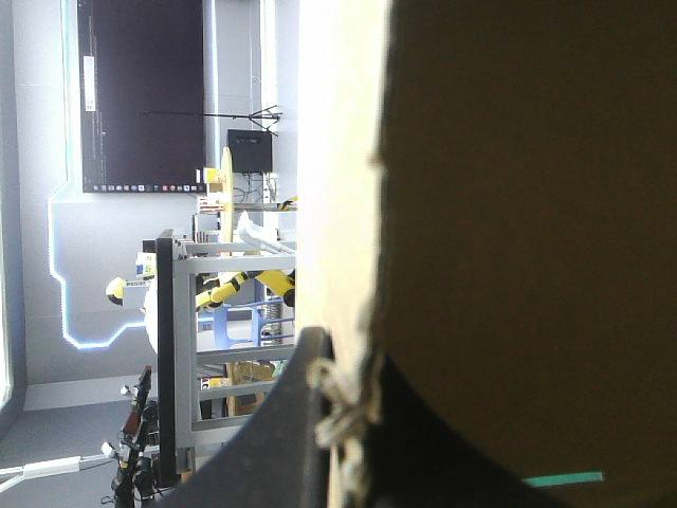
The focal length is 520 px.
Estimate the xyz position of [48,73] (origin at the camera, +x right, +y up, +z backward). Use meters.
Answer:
(-2.850, 1.537, -5.261)

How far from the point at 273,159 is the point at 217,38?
1.40 m

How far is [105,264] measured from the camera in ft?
18.14

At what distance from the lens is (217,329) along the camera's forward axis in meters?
4.87

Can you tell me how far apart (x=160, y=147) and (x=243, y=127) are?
2.994ft

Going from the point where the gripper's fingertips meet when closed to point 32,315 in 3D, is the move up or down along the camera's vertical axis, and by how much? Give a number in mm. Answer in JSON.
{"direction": "down", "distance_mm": 868}

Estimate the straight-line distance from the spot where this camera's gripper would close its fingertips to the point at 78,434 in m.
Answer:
5.75

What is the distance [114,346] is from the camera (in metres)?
5.64

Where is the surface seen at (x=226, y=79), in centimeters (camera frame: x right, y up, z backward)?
(-117.4, 161.2, -571.3)

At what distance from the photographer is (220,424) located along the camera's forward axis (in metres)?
1.84

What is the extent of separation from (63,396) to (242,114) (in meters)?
3.50

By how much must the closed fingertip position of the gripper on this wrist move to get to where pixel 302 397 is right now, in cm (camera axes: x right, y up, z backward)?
(-0.7, 0.4, 3.3)

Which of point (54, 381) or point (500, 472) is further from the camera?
point (54, 381)

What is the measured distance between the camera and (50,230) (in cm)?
535.7

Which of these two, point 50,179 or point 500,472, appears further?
point 50,179

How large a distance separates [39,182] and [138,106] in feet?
4.04

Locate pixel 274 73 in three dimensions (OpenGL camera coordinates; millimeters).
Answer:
(-662, 1696, -5756)

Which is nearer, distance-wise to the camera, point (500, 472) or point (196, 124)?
point (500, 472)

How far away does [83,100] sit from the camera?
208.85 inches

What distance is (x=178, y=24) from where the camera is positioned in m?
5.54

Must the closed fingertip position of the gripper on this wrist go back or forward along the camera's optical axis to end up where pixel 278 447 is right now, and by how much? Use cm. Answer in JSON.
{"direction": "back", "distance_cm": 4.8}

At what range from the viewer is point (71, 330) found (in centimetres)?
551.3

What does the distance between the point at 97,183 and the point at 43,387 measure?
220.1cm

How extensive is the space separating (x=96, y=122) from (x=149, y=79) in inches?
27.18

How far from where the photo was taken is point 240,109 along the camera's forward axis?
5776mm
